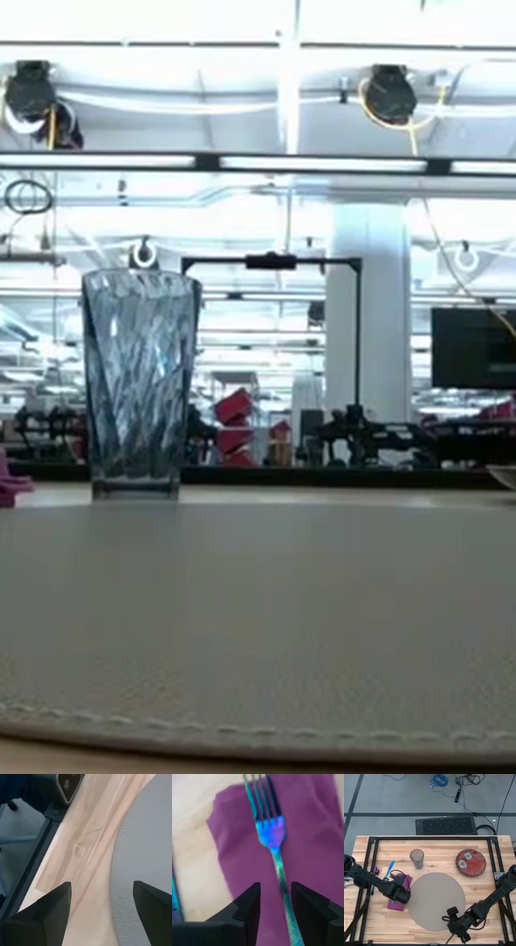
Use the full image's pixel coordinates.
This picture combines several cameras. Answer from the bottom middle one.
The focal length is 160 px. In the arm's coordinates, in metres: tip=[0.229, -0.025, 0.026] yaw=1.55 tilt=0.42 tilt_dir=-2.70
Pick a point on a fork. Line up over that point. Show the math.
Fork: pixel (272, 845)
Where the gripper would land: (279, 883)
Offset right in the picture ≈ -0.006 m
Offset up in the picture ≈ 0.034 m
Picture right, in the arm's axes = (cos(yaw), sin(yaw)) = (cos(1.55), sin(1.55)) = (0.021, 1.000)
Picture up, in the arm's axes = (-sin(yaw), cos(yaw)) = (-1.000, 0.021)
Move = offset right × picture right + offset up × picture up = -0.006 × (0.021, 1.000) + 0.034 × (-1.000, 0.021) = (-0.034, -0.005) m
New position = tip + move = (0.229, -0.025) + (-0.034, -0.005) = (0.195, -0.030) m
Length of the move = √((-0.034)² + (-0.005)²) = 0.034 m
Lined up to begin with (within 0.02 m)? 0.034 ≥ 0.02, so no
